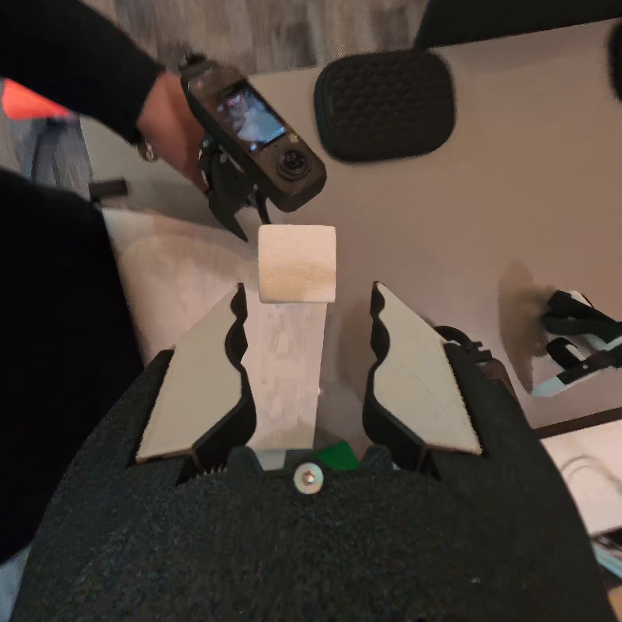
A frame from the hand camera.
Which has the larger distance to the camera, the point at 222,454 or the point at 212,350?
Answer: the point at 212,350
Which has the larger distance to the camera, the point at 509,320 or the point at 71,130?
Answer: the point at 71,130
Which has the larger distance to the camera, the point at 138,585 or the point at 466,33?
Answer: the point at 466,33
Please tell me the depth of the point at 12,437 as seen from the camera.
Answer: 0.192 m
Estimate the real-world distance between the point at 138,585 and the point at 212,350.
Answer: 0.057 m
